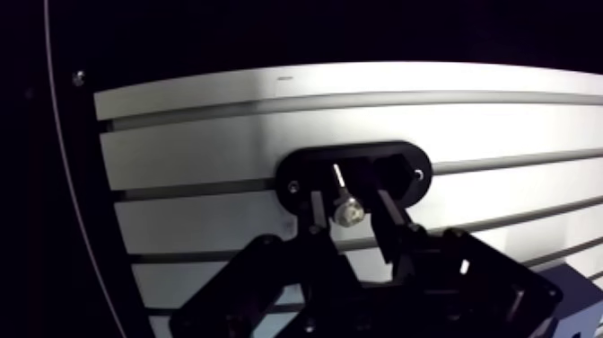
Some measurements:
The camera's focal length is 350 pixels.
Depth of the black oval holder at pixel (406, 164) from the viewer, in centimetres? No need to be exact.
21 centimetres
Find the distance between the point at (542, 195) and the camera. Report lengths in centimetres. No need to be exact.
23 centimetres
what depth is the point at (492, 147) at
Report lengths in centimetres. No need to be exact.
22 centimetres
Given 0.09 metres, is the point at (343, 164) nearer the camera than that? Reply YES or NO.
NO
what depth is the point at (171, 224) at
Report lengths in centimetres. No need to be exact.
23 centimetres
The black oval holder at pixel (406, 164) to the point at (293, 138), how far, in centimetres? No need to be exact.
7 centimetres
